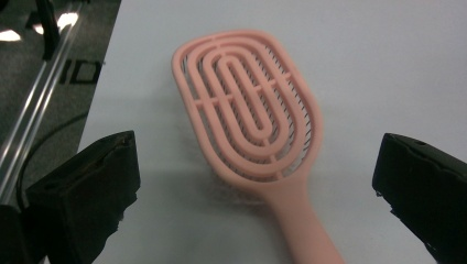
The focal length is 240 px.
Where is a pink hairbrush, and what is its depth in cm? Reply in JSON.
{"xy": [251, 106], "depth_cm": 14.1}
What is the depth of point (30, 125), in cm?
83.5
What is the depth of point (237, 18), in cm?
21.3
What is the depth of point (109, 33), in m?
1.01
